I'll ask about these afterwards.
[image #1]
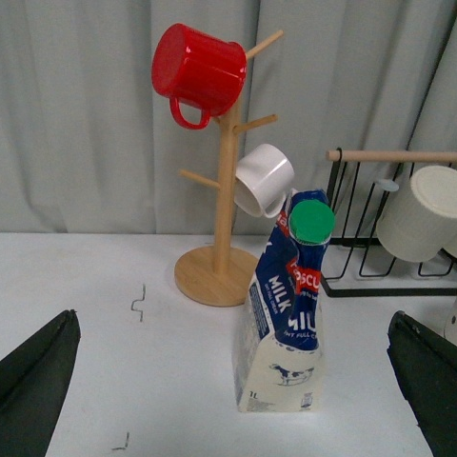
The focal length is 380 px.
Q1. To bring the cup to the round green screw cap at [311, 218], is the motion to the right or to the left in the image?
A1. right

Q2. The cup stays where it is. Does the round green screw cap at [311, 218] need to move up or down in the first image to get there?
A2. up

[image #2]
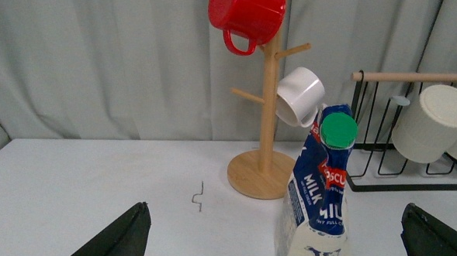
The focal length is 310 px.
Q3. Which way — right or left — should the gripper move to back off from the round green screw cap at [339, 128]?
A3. left

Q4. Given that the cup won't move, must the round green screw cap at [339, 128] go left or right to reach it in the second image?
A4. left

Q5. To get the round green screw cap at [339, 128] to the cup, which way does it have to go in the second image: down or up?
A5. up

